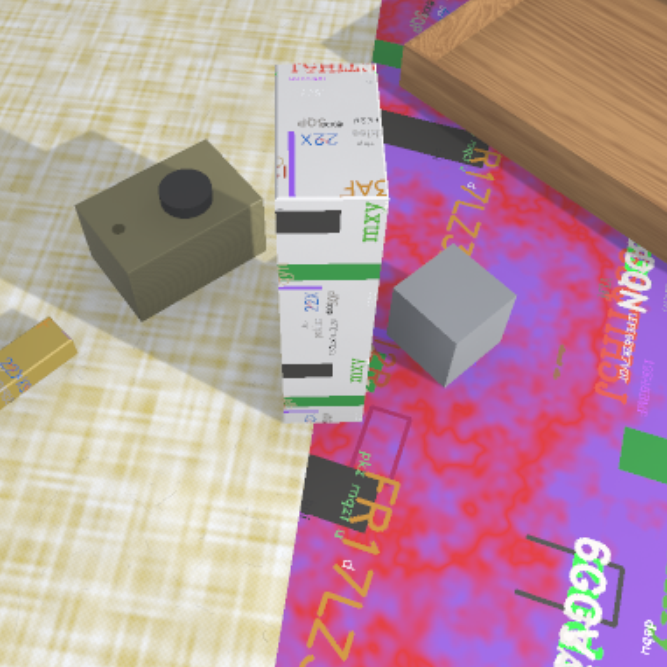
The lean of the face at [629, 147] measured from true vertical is 90°.
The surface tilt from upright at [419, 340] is 0°.
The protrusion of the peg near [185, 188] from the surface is 0.8 centimetres.
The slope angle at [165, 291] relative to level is 90°.
